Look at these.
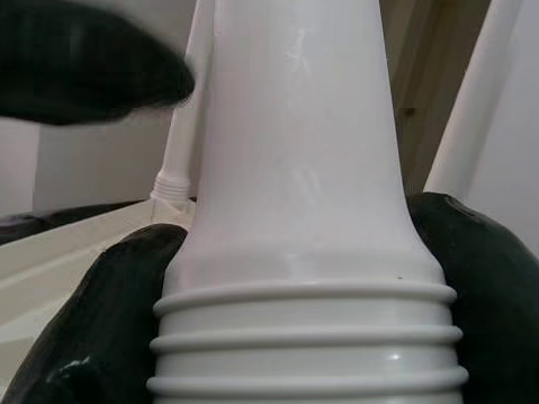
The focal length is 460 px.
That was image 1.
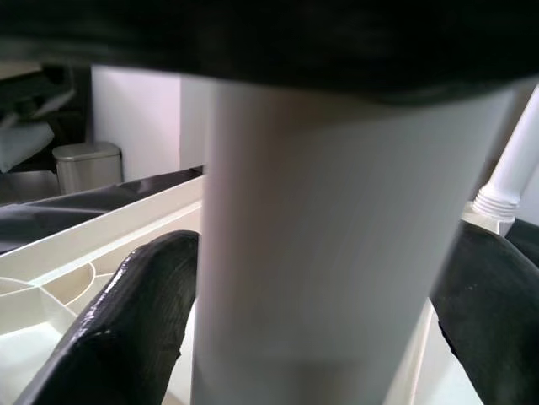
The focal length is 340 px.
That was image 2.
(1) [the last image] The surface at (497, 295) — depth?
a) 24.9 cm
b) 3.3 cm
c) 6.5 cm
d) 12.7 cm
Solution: c)
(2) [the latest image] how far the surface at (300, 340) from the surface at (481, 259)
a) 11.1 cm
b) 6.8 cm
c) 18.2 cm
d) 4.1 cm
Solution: d)
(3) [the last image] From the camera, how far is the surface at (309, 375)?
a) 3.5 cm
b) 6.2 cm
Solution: b)
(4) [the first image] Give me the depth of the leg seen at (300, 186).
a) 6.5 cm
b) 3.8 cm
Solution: a)
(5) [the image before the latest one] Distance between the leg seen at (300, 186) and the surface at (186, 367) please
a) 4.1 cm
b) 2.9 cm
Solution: b)
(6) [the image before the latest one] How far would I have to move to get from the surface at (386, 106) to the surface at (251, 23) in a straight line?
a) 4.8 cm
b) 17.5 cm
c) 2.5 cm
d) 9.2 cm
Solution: c)
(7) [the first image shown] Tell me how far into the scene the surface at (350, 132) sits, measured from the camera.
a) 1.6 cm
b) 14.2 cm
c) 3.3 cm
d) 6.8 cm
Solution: d)
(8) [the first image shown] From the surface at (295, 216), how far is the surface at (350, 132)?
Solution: 1.6 cm
